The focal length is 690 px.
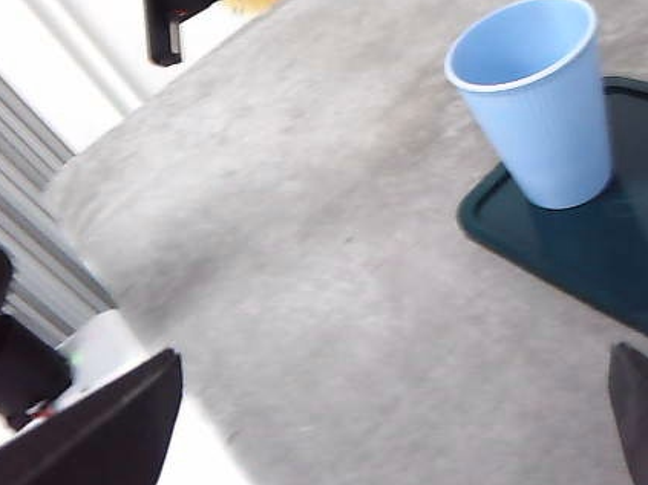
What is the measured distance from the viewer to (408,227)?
0.471 m

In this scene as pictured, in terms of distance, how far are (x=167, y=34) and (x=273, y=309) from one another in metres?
0.194

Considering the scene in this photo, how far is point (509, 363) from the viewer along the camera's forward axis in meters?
0.359

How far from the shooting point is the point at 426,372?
38.3cm

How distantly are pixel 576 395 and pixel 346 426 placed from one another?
12.6cm

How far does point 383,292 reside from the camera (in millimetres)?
441

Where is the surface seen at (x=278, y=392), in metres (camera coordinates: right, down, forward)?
(-0.027, 0.091, 0.429)

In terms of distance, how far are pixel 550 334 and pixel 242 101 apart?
0.471 meters

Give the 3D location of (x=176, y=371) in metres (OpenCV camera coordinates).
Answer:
(-0.026, 0.023, 0.127)

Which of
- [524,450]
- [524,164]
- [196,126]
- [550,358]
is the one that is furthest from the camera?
[196,126]

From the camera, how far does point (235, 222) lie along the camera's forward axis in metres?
0.581

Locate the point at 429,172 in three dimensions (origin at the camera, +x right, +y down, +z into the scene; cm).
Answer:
(7.7, -5.2, 50.0)

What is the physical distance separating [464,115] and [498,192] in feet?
0.343

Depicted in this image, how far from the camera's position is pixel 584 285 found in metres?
0.360

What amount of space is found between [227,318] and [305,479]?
0.154 metres

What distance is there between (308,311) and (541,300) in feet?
0.518

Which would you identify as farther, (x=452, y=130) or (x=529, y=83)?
(x=452, y=130)

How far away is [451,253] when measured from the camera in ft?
1.423

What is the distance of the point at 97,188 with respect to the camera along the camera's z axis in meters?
0.756

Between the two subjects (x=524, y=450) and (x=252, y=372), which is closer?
(x=524, y=450)

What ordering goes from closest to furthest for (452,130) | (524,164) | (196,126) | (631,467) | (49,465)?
(49,465)
(631,467)
(524,164)
(452,130)
(196,126)

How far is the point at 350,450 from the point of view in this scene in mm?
376

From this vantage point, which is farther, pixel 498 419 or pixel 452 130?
pixel 452 130
